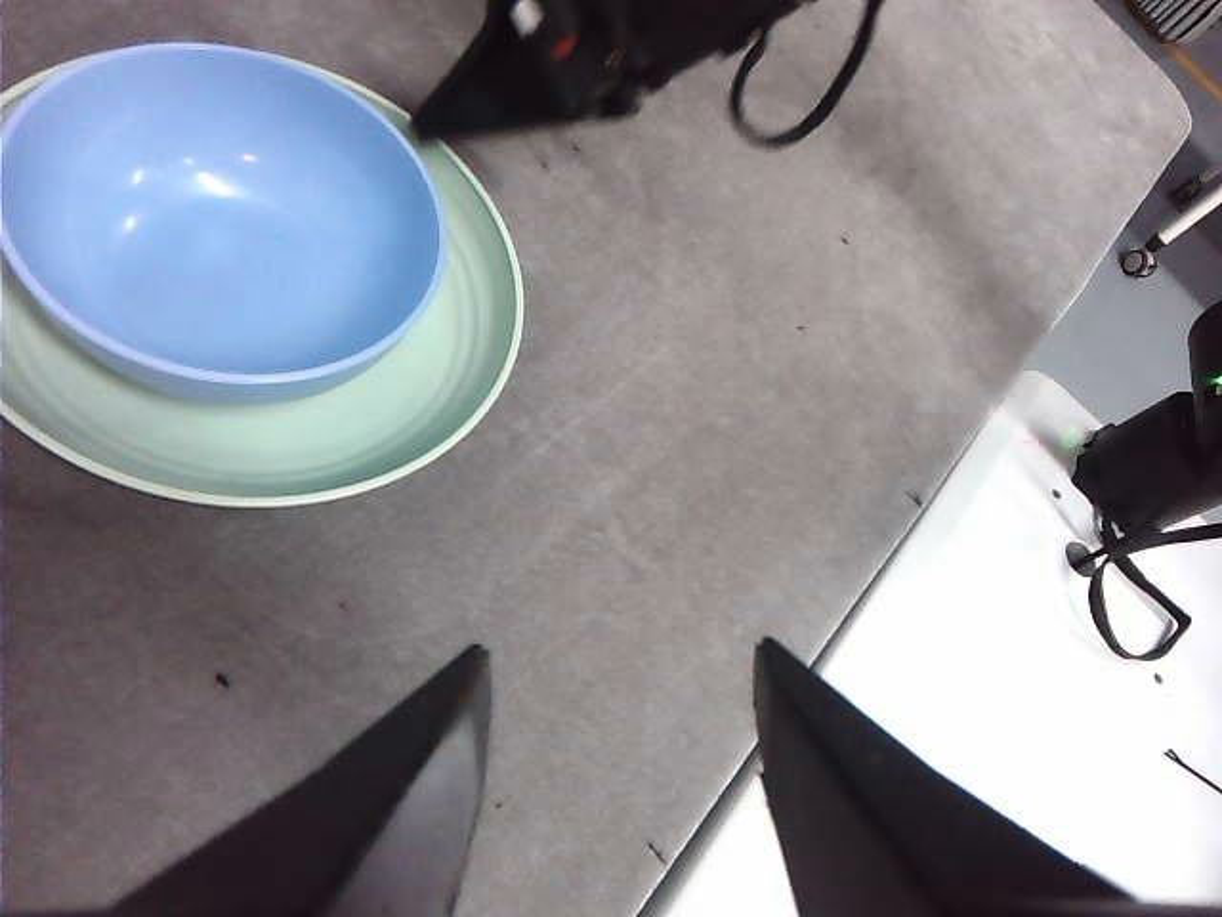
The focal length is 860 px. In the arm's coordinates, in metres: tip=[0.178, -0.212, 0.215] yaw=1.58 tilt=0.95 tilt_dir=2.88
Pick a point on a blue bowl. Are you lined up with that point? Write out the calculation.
Blue bowl: at (222, 224)
Where the gripper would land if lowered vertically: (416, 849)
Error right in the image: about -0.104 m
Error up in the image: about 0.214 m
Image right, in the arm's axes = (cos(yaw), sin(yaw)) = (cos(1.58), sin(1.58)) = (-0.009, 1.000)
Image up, in the arm's axes = (-sin(yaw), cos(yaw)) = (-1.000, -0.009)
Move = error right * image right + error up * image up = -0.104 * (-0.009, 1.000) + 0.214 * (-1.000, -0.009) = (-0.213, -0.106) m
Goal = tip + move = (0.178, -0.212) + (-0.213, -0.106) = (-0.035, -0.318) m
Length of the move = sqrt((-0.213)^2 + (-0.106)^2) = 0.238 m
Lined up (within 0.02 m)? 0.238 >= 0.02, so no
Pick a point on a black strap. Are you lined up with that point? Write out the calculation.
Black strap: at (1117, 549)
Where the gripper would land if lowered vertically: (416, 849)
Error right in the image: about 0.346 m
Error up in the image: about 0.159 m
Image right, in the arm's axes = (cos(yaw), sin(yaw)) = (cos(1.58), sin(1.58)) = (-0.009, 1.000)
Image up, in the arm's axes = (-sin(yaw), cos(yaw)) = (-1.000, -0.009)
Move = error right * image right + error up * image up = 0.346 * (-0.009, 1.000) + 0.159 * (-1.000, -0.009) = (-0.162, 0.345) m
Goal = tip + move = (0.178, -0.212) + (-0.162, 0.345) = (0.016, 0.133) m
Length of the move = sqrt((-0.162)^2 + 0.345^2) = 0.381 m
Lined up (within 0.02 m)? 0.381 >= 0.02, so no
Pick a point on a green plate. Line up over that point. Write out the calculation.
Green plate: at (337, 444)
Where the gripper would land if lowered vertically: (416, 849)
Error right in the image: about -0.048 m
Error up in the image: about 0.130 m
Image right, in the arm's axes = (cos(yaw), sin(yaw)) = (cos(1.58), sin(1.58)) = (-0.009, 1.000)
Image up, in the arm's axes = (-sin(yaw), cos(yaw)) = (-1.000, -0.009)
Move = error right * image right + error up * image up = -0.048 * (-0.009, 1.000) + 0.130 * (-1.000, -0.009) = (-0.130, -0.049) m
Goal = tip + move = (0.178, -0.212) + (-0.130, -0.049) = (0.048, -0.261) m
Length of the move = sqrt((-0.130)^2 + (-0.049)^2) = 0.139 m
Lined up before moving (within 0.02 m)? 0.139 >= 0.02, so no
